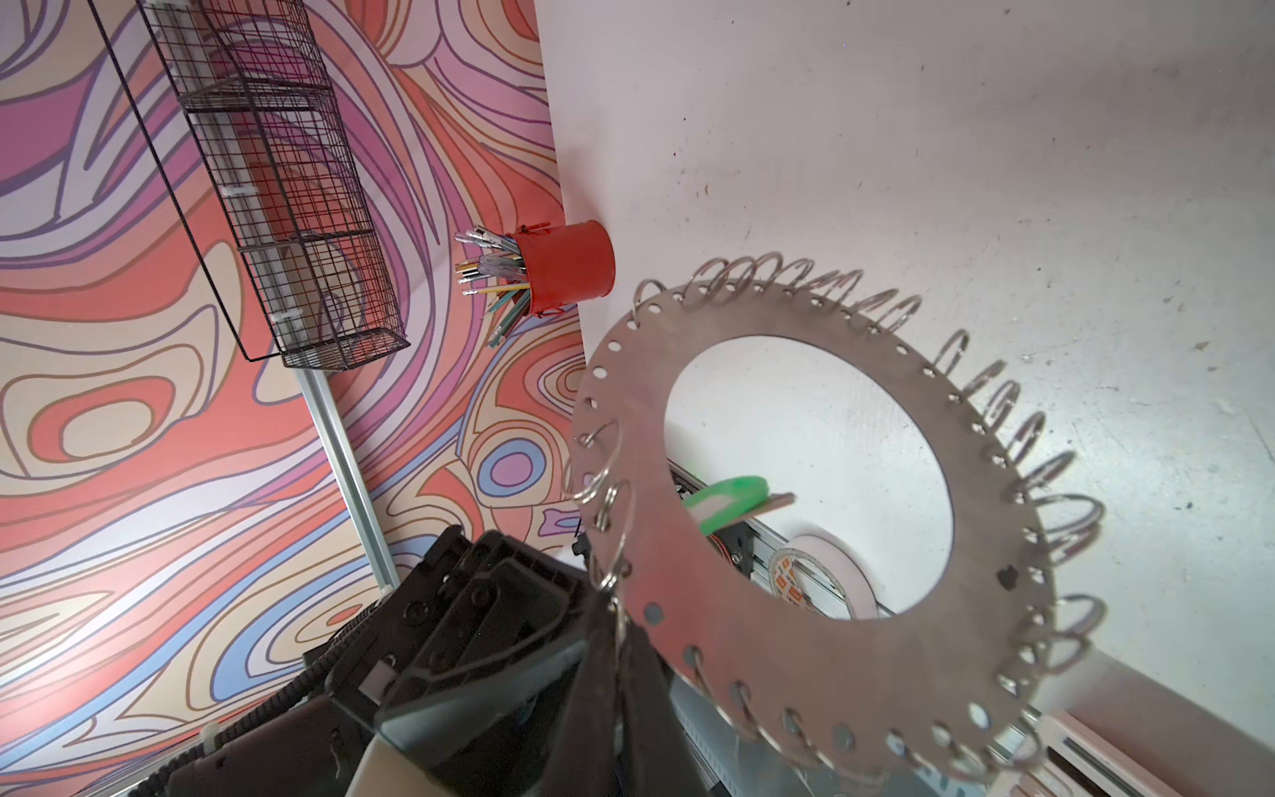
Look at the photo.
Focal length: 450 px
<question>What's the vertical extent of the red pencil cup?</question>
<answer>109 mm.</answer>
